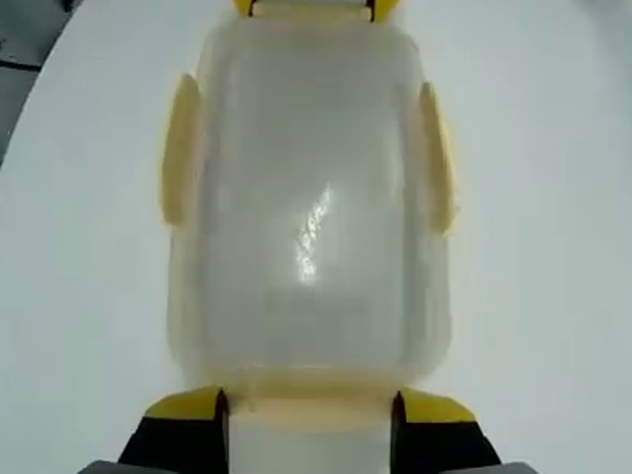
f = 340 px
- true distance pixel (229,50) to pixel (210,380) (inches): 6
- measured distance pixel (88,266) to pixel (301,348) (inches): 5
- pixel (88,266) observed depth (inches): 6
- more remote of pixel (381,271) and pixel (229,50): pixel (229,50)
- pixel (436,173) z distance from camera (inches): 6
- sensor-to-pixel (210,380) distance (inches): 5
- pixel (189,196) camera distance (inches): 6
